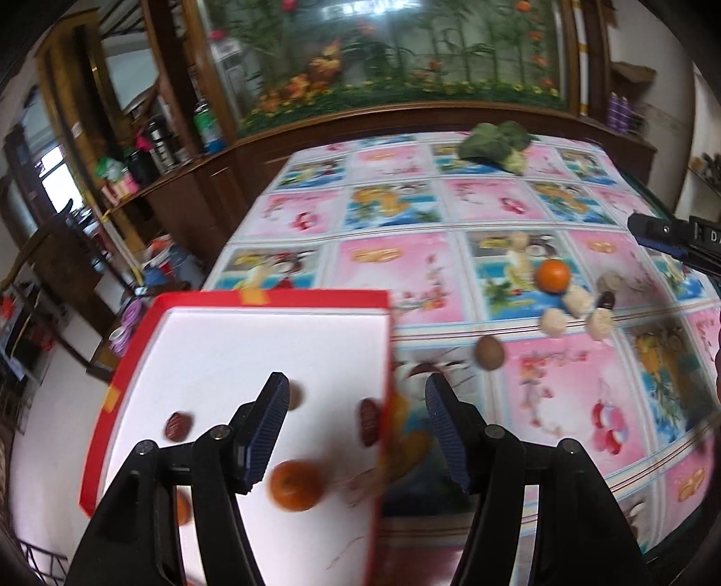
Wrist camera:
1. Guess how far point (x=345, y=347) is from the lens.
22.0 centimetres
2. Which is the more distant of point (x=302, y=412) and point (x=244, y=87)?
point (x=244, y=87)
3. Does the camera see point (x=311, y=332) from a shorter distance than point (x=406, y=232)?
yes
4. depth from camera for point (x=217, y=441)
6.8 centimetres
5. Where along the depth axis is point (x=210, y=98), counting from the camera?
94.0 centimetres
